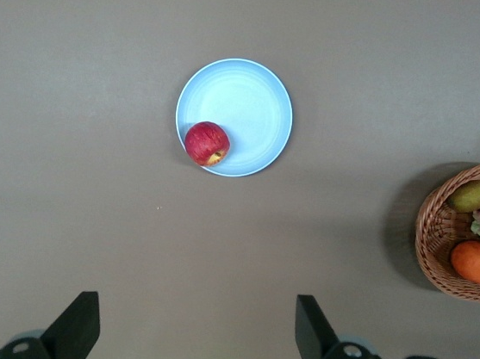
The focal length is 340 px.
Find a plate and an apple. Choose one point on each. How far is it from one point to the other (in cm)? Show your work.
Plate: at (246, 107), depth ~ 58.6 cm
Apple: at (207, 145), depth ~ 53.7 cm
Offset in the image plane ~ 10.0 cm
Depth offset = 58.6 - 53.7 = 4.9 cm
Straight-line distance = sqrt(offset in the image plane**2 + depth offset**2) = sqrt(10.0**2 + 4.9**2) = 11.1 cm
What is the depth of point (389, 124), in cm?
58.9
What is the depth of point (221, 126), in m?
0.594
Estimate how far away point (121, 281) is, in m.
0.663
